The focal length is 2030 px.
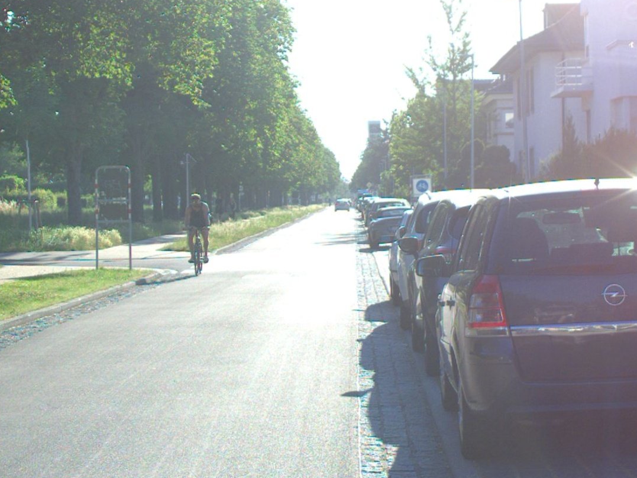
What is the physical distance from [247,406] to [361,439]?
7.29 ft

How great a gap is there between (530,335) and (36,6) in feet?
99.9

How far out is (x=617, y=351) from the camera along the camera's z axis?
11.5 metres

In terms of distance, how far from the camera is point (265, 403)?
15.6 m

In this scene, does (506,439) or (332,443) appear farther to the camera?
(332,443)

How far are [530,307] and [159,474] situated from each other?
234cm

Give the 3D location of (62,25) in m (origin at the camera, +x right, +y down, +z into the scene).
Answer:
(-5.18, -4.29, 40.83)

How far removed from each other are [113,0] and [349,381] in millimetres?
25239

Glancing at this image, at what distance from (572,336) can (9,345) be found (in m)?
12.3

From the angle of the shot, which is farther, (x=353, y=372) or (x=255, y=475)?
(x=353, y=372)

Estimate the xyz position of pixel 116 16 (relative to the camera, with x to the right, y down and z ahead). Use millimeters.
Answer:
(-4220, -4624, 42370)

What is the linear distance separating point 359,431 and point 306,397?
7.75 feet

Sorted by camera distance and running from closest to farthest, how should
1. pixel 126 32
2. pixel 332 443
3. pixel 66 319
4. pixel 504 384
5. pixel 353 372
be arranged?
pixel 504 384, pixel 332 443, pixel 353 372, pixel 66 319, pixel 126 32

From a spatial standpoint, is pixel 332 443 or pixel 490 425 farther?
pixel 332 443

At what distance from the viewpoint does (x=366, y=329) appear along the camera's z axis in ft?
79.2

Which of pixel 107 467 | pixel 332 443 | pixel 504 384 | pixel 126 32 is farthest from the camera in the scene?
pixel 126 32

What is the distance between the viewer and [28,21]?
42.8m

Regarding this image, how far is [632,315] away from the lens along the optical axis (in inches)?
446

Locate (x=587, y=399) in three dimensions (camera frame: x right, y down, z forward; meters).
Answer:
(1.50, 0.89, 11.36)

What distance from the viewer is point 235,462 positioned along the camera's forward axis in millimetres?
12352

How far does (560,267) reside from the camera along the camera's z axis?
37.5 feet

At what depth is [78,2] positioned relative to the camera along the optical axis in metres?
40.4

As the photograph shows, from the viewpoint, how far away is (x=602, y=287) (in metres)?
11.4
